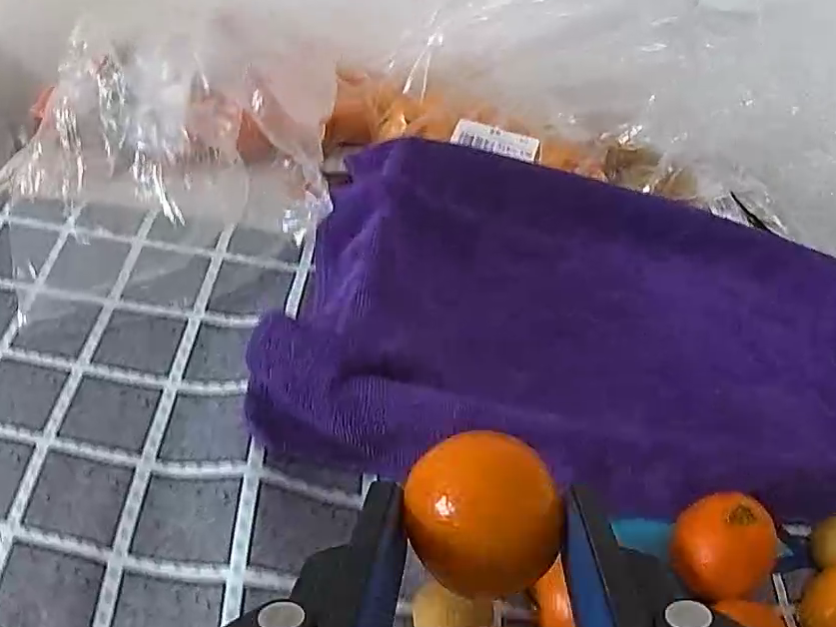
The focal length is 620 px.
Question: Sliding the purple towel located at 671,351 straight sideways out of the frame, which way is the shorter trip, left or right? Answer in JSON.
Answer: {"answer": "right"}

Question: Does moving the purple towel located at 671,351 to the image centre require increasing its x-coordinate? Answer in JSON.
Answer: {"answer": "no"}

